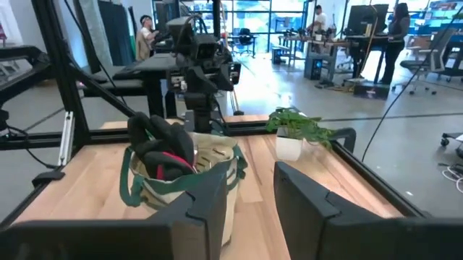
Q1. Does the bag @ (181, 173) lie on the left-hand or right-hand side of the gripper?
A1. Left

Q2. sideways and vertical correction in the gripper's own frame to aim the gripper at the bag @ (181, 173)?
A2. Left by 2.9 inches / down by 4.1 inches

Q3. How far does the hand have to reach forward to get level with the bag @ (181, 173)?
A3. 6.7 inches

